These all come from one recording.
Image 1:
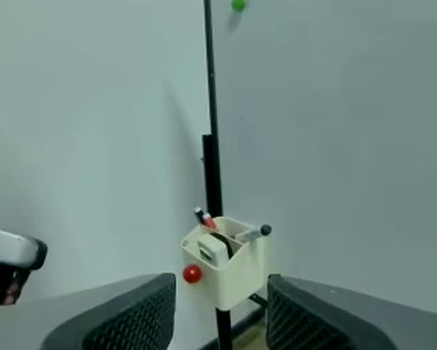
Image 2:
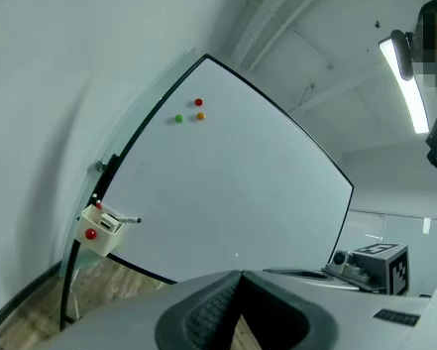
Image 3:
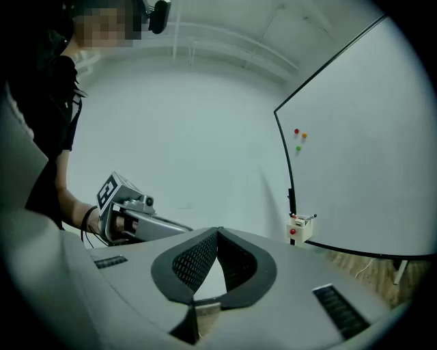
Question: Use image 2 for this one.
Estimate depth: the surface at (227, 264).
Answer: about 52.1 cm

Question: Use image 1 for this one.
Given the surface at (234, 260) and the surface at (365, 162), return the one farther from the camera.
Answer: the surface at (234, 260)

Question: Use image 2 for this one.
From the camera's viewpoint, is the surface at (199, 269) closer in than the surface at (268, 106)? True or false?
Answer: true

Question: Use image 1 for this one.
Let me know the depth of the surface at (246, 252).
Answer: about 34.8 cm

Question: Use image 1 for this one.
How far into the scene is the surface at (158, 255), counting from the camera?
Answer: about 88.1 cm

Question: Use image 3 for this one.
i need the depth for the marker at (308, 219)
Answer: about 40.4 cm

